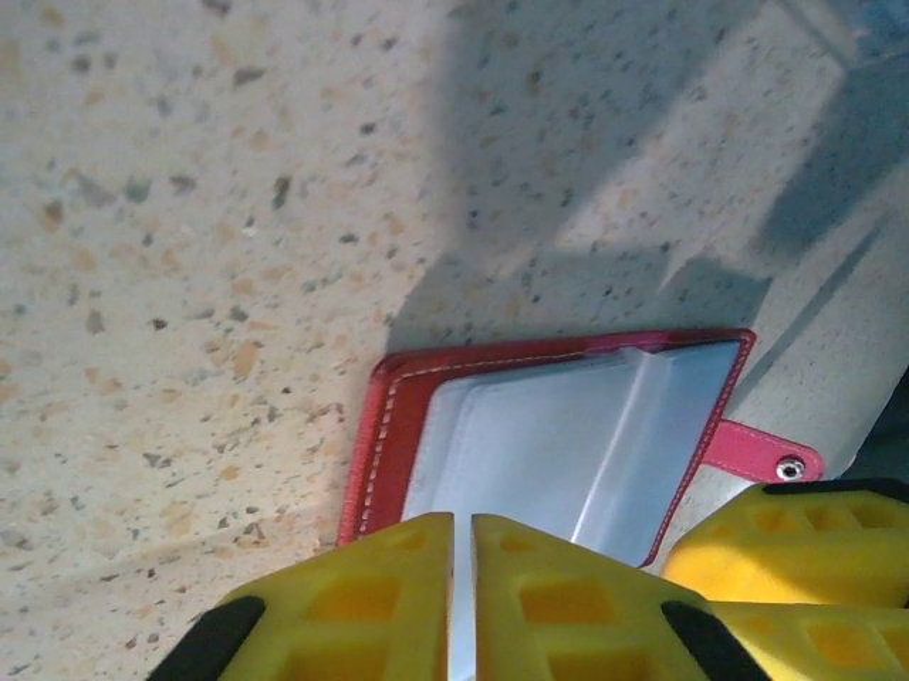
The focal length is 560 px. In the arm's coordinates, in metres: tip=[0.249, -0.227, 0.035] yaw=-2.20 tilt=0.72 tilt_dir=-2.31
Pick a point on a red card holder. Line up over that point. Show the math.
Red card holder: pixel (405, 379)
Where the gripper would land: (397, 480)
Offset right in the picture ~ 0.004 m
Offset up in the picture ~ 0.022 m
Picture right, in the arm's axes = (cos(yaw), sin(yaw)) = (cos(-2.20), sin(-2.20)) = (-0.589, -0.808)
Picture up, in the arm's axes = (-sin(yaw), cos(yaw)) = (0.808, -0.589)
Move = offset right * picture right + offset up * picture up = 0.004 * (-0.589, -0.808) + 0.022 * (0.808, -0.589) = (0.015, -0.016) m
Target = tip + move = (0.249, -0.227) + (0.015, -0.016) = (0.264, -0.243) m
Distance to move = sqrt(0.015**2 + (-0.016)**2) = 0.022 m
Lined up to begin with (within 0.02 m)? 0.022 >= 0.02, so no
